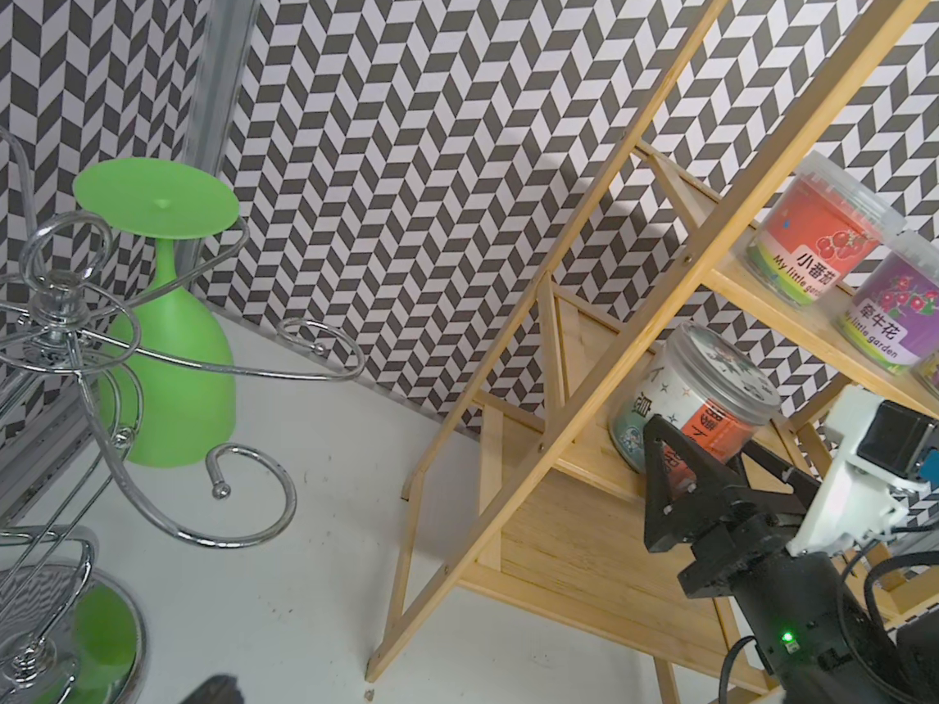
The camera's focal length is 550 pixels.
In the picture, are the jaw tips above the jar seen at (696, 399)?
no
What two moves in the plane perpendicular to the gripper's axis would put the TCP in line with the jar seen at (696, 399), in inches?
right by 5.2 inches, down by 3.3 inches
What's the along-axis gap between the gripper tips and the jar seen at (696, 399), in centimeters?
24.5 centimeters
